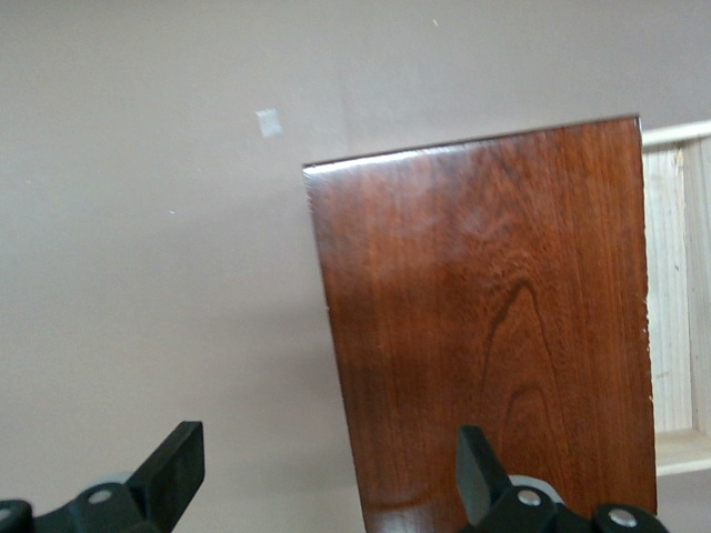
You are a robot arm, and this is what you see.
Comparing how far the spot at (406, 130) and the spot at (607, 412) are from the camera, the nearer is the spot at (607, 412).
